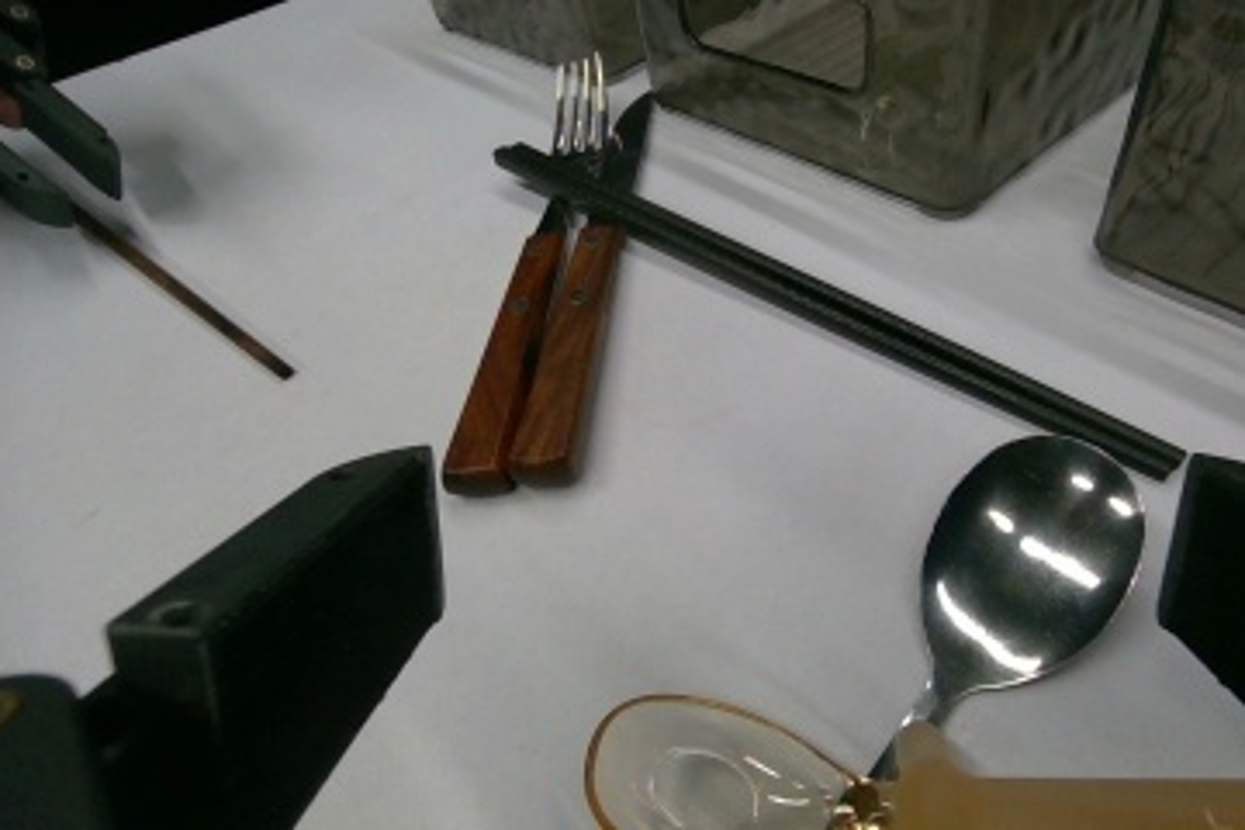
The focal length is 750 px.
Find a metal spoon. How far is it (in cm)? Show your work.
Pixel: (1032, 561)
Endpoints: (1017, 682), (1046, 438)
Span in the image = √((1046 - 1017)² + (682 - 438)²) = 246 px
Actual span ≈ 4.6 cm
Depth = focal length × actual span / span in the image = 750 × 4.6 / 246 = 14.0 cm
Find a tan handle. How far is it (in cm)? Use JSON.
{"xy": [475, 461], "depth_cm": 17.6}
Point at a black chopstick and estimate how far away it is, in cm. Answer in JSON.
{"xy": [669, 233], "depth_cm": 23.2}
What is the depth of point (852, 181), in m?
0.250
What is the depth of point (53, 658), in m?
0.170
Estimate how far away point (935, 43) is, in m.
0.195
